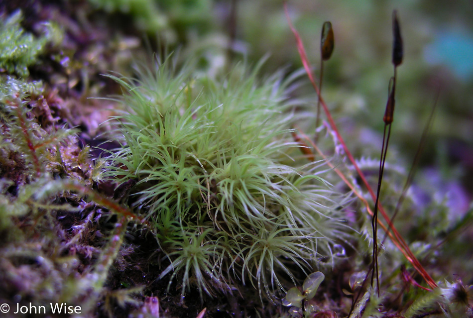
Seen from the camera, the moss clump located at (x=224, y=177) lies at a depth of 0.030 m.
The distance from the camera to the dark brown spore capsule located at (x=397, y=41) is 0.029 m.
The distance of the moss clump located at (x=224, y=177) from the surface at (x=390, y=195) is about 0.023 m.
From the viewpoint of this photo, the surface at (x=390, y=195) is 0.042 m away.
